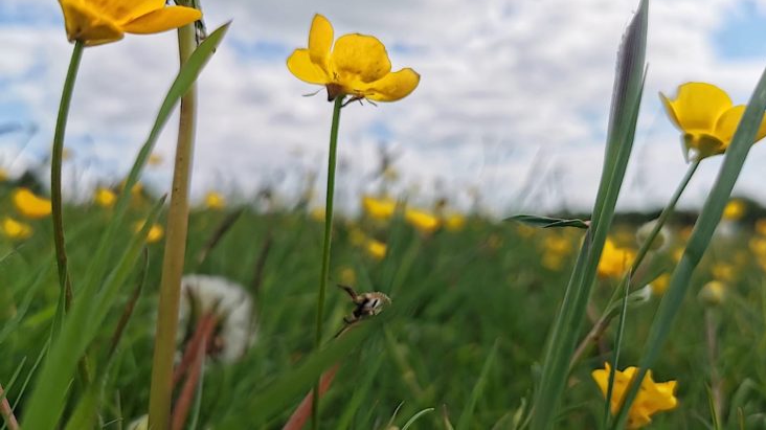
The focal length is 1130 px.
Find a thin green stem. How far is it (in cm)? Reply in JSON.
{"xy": [60, 177], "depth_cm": 19.0}
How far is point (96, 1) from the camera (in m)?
0.20
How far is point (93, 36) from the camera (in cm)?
19.3
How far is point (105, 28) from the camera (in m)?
0.19
